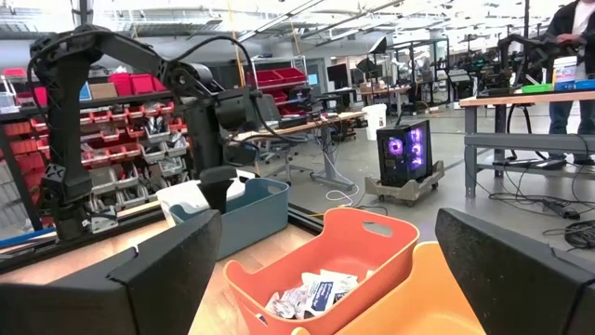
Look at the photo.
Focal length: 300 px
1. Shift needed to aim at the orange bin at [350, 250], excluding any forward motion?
right: 6.4cm and down: 21.1cm
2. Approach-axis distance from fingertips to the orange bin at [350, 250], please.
27.4cm
